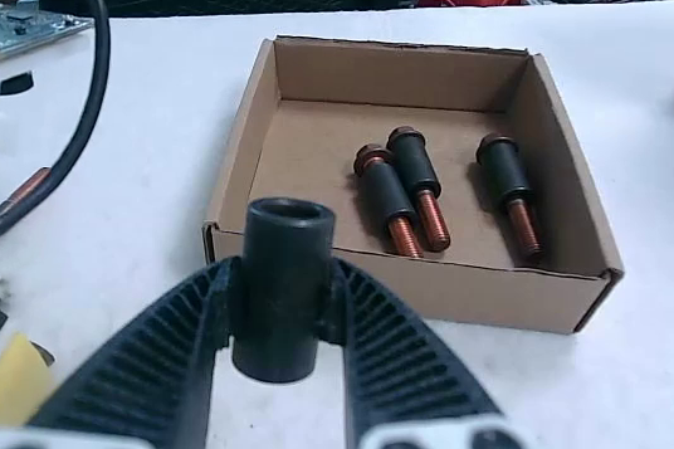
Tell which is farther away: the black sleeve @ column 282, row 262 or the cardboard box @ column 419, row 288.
It's the cardboard box.
